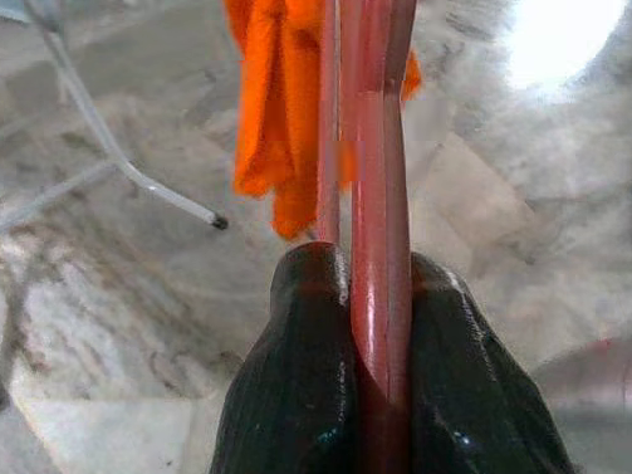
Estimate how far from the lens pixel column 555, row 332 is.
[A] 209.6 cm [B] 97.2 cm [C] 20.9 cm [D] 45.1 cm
B
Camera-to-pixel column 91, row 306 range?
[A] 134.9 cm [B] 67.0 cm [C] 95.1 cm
C
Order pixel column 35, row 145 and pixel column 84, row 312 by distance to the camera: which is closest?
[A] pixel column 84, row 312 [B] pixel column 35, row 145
A
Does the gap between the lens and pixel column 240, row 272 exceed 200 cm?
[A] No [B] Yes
A
